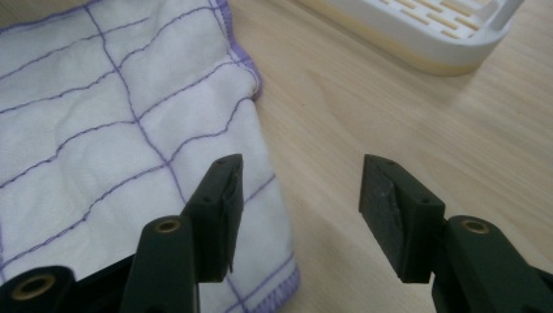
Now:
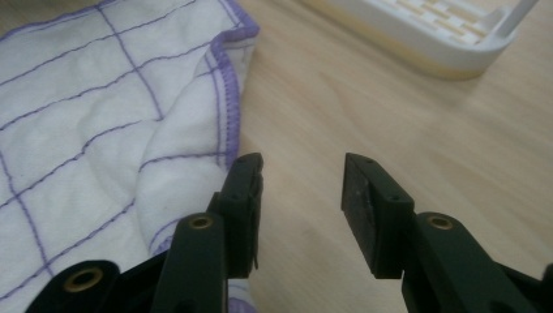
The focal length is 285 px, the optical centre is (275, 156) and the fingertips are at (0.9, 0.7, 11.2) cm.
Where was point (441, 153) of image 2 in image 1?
[429, 151]
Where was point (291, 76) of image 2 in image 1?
[278, 73]
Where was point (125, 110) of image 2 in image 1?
[101, 111]
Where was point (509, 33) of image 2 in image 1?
[503, 25]
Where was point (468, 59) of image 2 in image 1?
[461, 54]
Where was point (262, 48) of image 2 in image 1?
[249, 46]
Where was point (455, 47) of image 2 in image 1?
[448, 42]
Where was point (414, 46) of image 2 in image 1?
[404, 41]
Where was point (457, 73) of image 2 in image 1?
[449, 69]
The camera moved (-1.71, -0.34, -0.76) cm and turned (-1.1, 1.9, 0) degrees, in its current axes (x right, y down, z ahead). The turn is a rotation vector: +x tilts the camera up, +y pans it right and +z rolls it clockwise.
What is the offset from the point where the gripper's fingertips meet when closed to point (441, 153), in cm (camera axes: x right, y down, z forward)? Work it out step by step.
Same point in image 1: (429, 151)
Lens distortion: small
With the camera's turn undone = (429, 151) rotated by (1.1, -1.9, 0) degrees = (417, 146)
Parallax in x = 417 - 441 = -24 px
Pixels from centre = 417 - 275 = 142 px
Depth = (focal length * move right - pixels from centre * move ahead) / parallax = (285 * (-1.71) - 142 * (-0.76)) / (-24) = (-487.35 - (-107.92)) / (-24) = -379.43 / (-24) = 15.8 cm
Right of the camera = (x - centre x) * depth / focal length = (441 - 275) * 15.8 / 285 = 9.2 cm
Down from the camera = (y - centre y) * depth / focal length = (153 - 156) * 15.8 / 285 = -0.2 cm
Offset = (right, down, depth) - fingertips = (9.2, -0.2, 15.8) - (0.9, 0.7, 11.2) = (8.3, -0.9, 4.6) cm
Between the fingers? no
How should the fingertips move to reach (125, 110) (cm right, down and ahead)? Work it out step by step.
Same point in image 1: (101, 111)
Lens distortion: small
With the camera's turn undone = (101, 111) rotated by (1.1, -1.9, 0) degrees = (87, 104)
Parallax in x = 87 - 125 = -38 px
Pixels from centre = 87 - 275 = -188 px
Depth = (focal length * move right - pixels from centre * move ahead) / parallax = (285 * (-1.71) - (-188) * (-0.76)) / (-38) = (-487.35 - 142.88) / (-38) = -630.23 / (-38) = 16.6 cm
Right of the camera = (x - centre x) * depth / focal length = (125 - 275) * 16.6 / 285 = -8.7 cm
Down from the camera = (y - centre y) * depth / focal length = (110 - 156) * 16.6 / 285 = -2.7 cm
Offset = (right, down, depth) - fingertips = (-8.7, -2.7, 16.6) - (0.9, 0.7, 11.2) = (-9.6, -3.4, 5.4) cm
Between the fingers? no
